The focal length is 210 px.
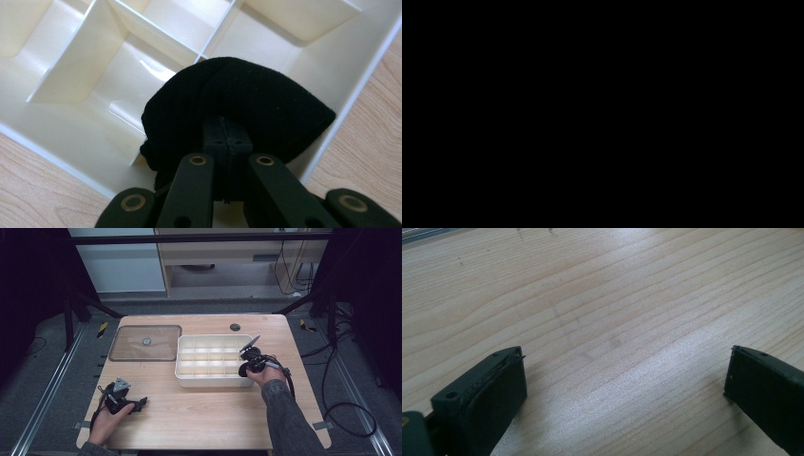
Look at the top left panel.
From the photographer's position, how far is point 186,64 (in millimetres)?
140

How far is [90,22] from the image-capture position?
102 mm

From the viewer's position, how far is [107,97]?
14.4 centimetres

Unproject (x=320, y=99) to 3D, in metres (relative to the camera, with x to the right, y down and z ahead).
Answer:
(0.054, -0.007, 0.093)

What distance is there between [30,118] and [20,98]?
0.02 m

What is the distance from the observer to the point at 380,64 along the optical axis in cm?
15.6

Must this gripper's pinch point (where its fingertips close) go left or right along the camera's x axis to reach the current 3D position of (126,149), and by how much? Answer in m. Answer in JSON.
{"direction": "left", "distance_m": 0.053}

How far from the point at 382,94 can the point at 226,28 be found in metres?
0.13

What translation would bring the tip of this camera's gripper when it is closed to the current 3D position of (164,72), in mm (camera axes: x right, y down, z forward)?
(-34, -36, 34)

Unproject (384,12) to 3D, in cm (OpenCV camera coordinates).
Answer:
(7.7, -4.2, 8.6)

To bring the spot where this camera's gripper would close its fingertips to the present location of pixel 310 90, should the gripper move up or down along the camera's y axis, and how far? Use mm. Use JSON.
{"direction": "up", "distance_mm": 18}

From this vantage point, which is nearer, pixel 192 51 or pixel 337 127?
pixel 337 127

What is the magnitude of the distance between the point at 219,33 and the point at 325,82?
7.0cm

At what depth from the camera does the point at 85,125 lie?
0.12m

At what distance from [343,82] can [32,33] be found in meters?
0.19

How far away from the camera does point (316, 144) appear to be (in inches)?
2.78

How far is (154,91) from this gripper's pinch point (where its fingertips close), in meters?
0.06

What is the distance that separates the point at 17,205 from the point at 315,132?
19.2cm

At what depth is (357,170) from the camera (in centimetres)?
15.5

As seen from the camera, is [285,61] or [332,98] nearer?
[332,98]

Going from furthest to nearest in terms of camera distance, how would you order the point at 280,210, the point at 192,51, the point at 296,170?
1. the point at 192,51
2. the point at 296,170
3. the point at 280,210

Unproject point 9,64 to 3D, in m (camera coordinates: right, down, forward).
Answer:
(-0.127, -0.032, 0.136)

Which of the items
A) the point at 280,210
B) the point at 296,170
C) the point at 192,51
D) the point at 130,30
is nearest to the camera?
the point at 280,210

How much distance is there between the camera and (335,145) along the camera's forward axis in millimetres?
154

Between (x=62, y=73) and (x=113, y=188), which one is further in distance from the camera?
(x=62, y=73)

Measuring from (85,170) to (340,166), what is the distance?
169 mm

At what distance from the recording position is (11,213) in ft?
0.47
